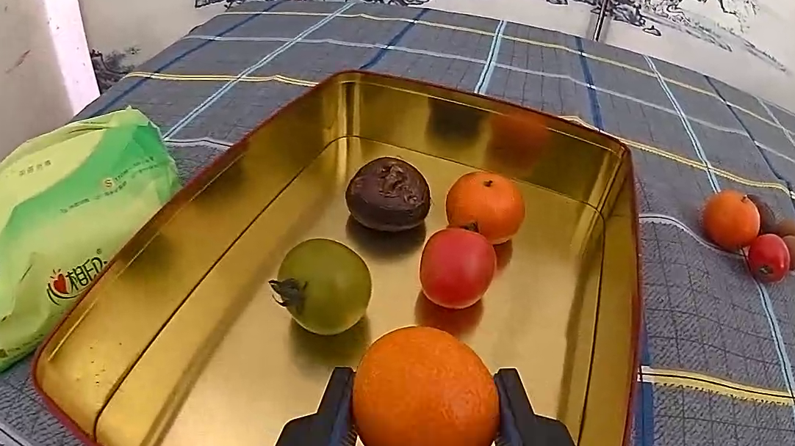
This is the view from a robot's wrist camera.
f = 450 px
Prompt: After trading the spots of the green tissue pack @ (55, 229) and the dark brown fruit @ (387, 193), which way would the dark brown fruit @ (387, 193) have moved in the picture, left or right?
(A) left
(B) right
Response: (A)

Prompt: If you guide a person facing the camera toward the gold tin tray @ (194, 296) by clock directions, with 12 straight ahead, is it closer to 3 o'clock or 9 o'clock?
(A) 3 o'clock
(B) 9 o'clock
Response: (A)

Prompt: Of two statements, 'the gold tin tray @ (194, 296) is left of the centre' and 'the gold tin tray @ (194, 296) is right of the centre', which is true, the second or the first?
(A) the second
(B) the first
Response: (B)

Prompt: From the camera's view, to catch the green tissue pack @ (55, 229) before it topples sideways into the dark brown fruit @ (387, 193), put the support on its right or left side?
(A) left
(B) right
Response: (B)

